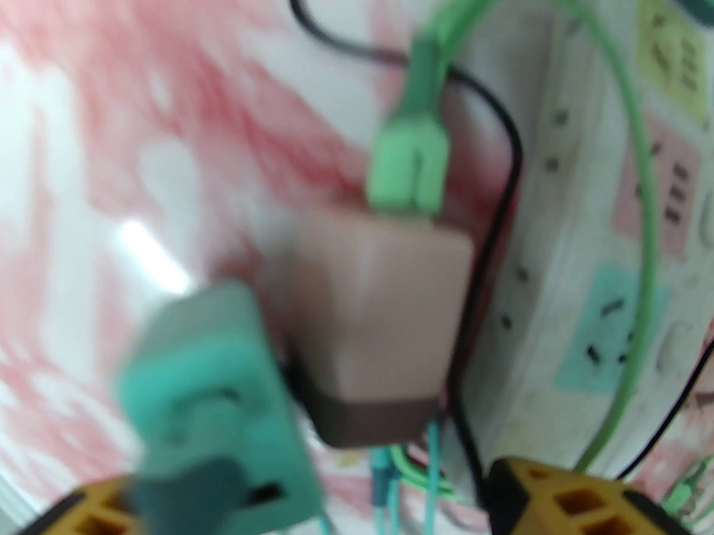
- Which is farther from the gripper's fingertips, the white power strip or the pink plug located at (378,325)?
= white power strip
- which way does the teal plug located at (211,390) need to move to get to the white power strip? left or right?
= right
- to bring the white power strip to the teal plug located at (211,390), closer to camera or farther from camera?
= closer
